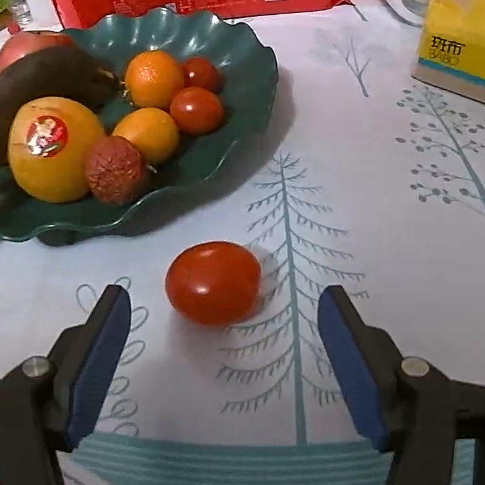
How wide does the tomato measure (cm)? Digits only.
3.6
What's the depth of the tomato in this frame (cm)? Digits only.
13.4
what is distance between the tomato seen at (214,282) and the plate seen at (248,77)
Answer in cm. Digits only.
15.4
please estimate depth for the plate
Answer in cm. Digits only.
24.1
